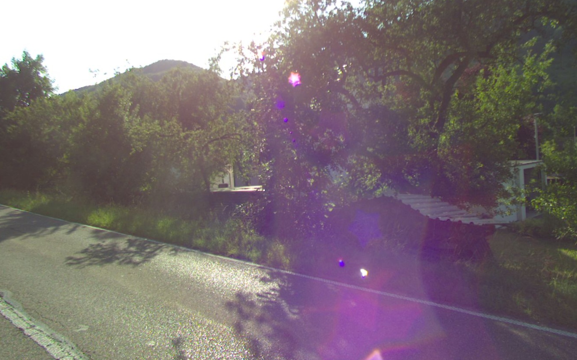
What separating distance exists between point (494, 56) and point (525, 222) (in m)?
8.31

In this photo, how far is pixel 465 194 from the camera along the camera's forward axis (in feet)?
32.2

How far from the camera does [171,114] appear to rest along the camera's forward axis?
72.5 ft

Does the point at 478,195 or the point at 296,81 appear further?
the point at 478,195

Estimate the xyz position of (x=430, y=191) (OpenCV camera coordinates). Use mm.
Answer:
(3430, 277, 10404)

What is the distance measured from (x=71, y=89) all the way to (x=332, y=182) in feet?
90.4

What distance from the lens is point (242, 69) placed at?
1142 cm

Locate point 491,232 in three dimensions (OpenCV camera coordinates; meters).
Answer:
(3.72, 0.92, 7.91)

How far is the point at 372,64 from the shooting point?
32.5 ft

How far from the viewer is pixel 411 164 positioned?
10854 mm

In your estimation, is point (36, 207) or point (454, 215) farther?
point (36, 207)

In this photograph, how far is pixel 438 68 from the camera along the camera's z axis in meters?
10.1

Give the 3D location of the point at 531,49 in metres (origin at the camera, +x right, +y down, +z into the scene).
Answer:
(6.72, -3.50, 11.68)

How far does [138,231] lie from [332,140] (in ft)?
14.8

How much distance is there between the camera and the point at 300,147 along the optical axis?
27.7ft

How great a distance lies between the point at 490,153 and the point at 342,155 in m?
4.32

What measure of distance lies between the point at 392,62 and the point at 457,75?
275cm

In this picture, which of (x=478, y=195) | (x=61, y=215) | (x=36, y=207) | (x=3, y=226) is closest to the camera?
(x=478, y=195)

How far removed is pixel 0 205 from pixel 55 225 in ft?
27.2

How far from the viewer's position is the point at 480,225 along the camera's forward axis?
7229 millimetres

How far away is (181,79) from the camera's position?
20.4 metres

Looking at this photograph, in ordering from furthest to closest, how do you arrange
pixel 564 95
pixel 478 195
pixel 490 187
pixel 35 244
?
pixel 478 195
pixel 490 187
pixel 35 244
pixel 564 95

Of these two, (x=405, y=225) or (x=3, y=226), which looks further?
(x=3, y=226)
